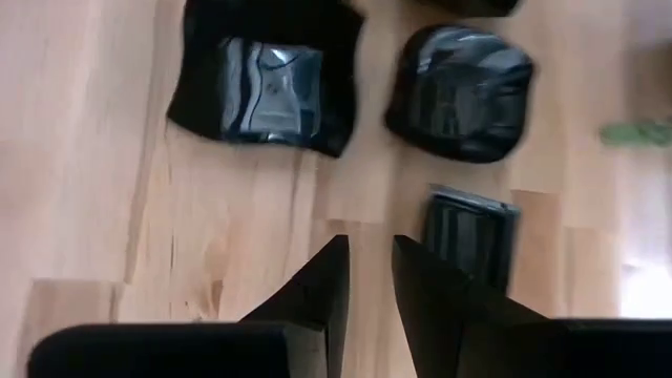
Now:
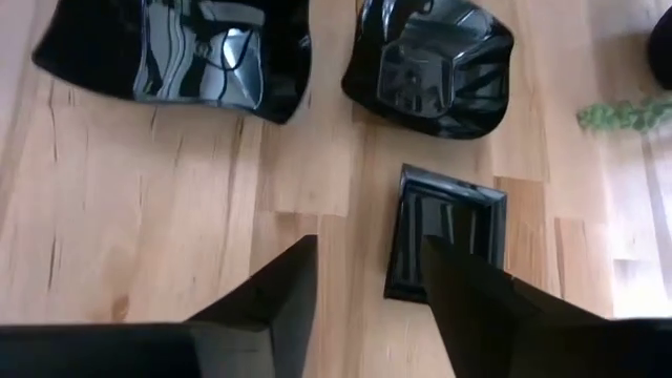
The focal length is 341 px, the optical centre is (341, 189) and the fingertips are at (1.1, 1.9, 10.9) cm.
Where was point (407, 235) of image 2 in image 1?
[431, 240]
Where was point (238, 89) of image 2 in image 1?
[299, 125]
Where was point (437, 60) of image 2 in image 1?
[464, 95]
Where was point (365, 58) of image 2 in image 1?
[403, 94]
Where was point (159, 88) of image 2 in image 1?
[240, 125]
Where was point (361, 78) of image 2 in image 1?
[400, 112]
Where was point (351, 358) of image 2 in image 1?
[382, 335]
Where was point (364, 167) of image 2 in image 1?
[399, 183]
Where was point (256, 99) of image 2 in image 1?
[313, 132]
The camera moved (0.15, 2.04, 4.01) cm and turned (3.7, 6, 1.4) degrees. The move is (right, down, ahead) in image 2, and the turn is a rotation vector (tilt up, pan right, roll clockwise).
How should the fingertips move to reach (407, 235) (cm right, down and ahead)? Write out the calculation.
Match in image 1: (431, 240)
Lens distortion: small
Corrected for the turn = (431, 240) rotated by (-3.7, -6, -1.4) degrees = (396, 260)
Disparity in y = 260 - 235 = 25 px
Pixels from centre = 260 - 189 = 71 px
Depth = (focal length * move down - pixels from centre * move ahead) / disparity = (341 * 2.04 - 71 * 4.01) / 25 = (695.64 - 284.71) / 25 = 410.93 / 25 = 16.4 cm
Right of the camera = (x - centre x) * depth / focal length = (407 - 341) * 16.4 / 341 = 3.2 cm
Down from the camera = (y - centre y) * depth / focal length = (235 - 189) * 16.4 / 341 = 2.2 cm
From the fingertips = (right, down, depth) - fingertips = (3.2, 2.2, 16.4) - (1.1, 1.9, 10.9) = (2.1, 0.3, 5.5) cm
Would closing now pinch that exact spot? no
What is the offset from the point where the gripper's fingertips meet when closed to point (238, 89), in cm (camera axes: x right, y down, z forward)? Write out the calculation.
Match in image 1: (299, 125)
Lens distortion: small
Corrected for the turn = (299, 125) rotated by (-3.7, -6, -1.4) degrees = (261, 148)
Disparity in y = 148 - 89 = 59 px
Pixels from centre = 148 - 189 = -41 px
Depth = (focal length * move down - pixels from centre * move ahead) / disparity = (341 * 2.04 - (-41) * 4.01) / 59 = (695.64 - (-164.41)) / 59 = 860.05 / 59 = 14.6 cm
Right of the camera = (x - centre x) * depth / focal length = (238 - 341) * 14.6 / 341 = -4.4 cm
Down from the camera = (y - centre y) * depth / focal length = (89 - 189) * 14.6 / 341 = -4.3 cm
From the fingertips = (right, down, depth) - fingertips = (-4.4, -4.3, 14.6) - (1.1, 1.9, 10.9) = (-5.5, -6.2, 3.7) cm
Would closing now pinch that exact spot? no
